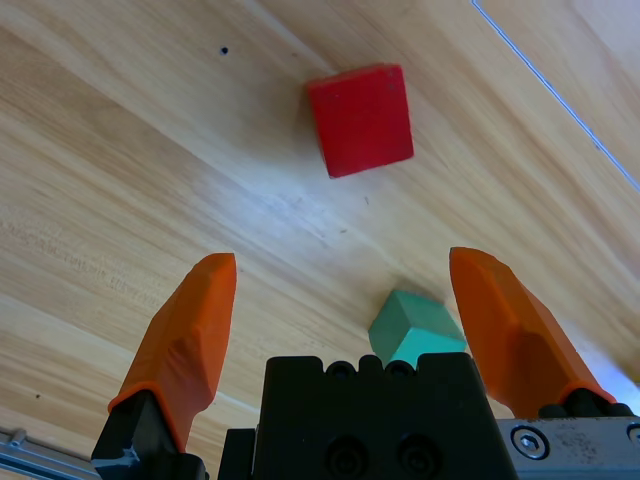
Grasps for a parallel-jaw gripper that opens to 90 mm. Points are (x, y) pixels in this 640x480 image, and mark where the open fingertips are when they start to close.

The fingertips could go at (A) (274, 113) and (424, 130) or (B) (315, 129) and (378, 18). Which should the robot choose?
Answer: A

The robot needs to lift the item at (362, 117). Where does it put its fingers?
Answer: [[291, 131], [413, 98]]

